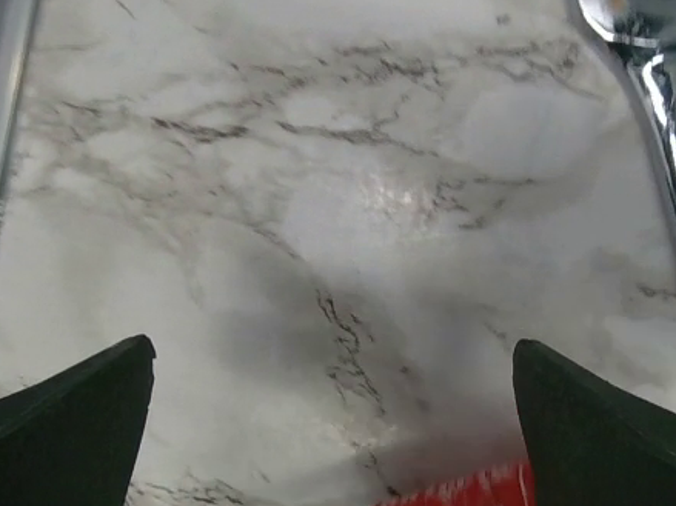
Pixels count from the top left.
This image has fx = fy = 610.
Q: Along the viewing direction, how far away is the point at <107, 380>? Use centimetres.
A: 12.2
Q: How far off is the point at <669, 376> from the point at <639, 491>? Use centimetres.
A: 9.4
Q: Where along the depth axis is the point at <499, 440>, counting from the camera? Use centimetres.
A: 17.3
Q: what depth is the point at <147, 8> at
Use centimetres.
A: 18.9
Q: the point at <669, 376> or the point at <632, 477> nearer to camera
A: point at <632, 477>
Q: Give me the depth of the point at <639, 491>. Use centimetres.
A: 8.0
